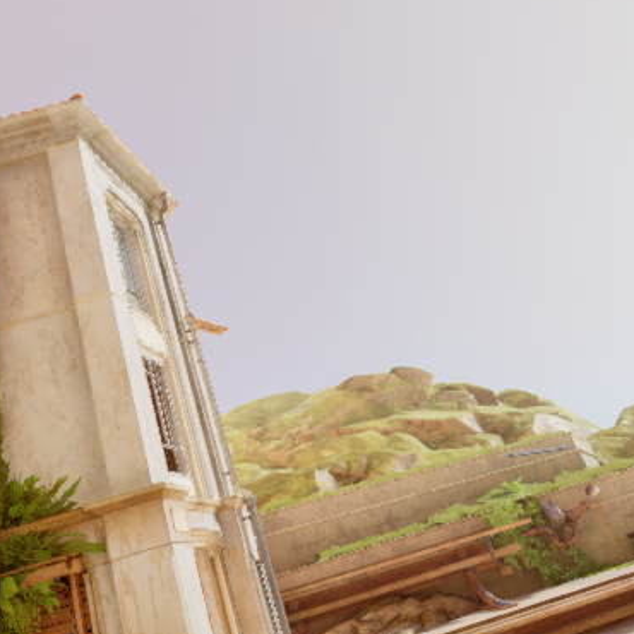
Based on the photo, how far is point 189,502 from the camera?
936cm

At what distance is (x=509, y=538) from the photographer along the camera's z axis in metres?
12.6

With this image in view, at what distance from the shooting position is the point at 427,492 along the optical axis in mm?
14410

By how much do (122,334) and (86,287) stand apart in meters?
1.24

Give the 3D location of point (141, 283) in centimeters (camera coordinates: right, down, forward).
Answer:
(-415, -73, 1271)

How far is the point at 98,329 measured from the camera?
9.67 metres

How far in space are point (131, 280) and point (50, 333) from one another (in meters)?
3.09

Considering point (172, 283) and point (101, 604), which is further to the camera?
point (172, 283)

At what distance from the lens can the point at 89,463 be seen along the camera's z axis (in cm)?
861

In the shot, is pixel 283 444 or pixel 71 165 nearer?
pixel 71 165

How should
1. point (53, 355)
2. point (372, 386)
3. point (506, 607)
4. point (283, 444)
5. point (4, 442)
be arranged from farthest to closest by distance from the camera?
point (372, 386) > point (283, 444) > point (506, 607) > point (53, 355) > point (4, 442)

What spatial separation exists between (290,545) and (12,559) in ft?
23.2

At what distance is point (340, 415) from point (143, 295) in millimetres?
16477

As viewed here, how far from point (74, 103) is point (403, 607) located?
12.7 metres

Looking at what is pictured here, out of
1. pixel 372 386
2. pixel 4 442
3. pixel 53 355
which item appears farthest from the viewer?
pixel 372 386

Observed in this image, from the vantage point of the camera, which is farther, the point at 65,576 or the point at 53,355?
the point at 53,355

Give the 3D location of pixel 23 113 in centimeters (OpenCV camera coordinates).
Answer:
(-612, -413, 1148)

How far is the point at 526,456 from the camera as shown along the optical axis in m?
15.7

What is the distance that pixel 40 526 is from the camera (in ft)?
25.6

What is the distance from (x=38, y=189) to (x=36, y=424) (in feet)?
17.1

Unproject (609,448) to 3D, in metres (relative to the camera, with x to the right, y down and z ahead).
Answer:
(10.31, 4.83, 20.36)

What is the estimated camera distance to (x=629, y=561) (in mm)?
12667

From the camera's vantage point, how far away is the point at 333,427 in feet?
87.3
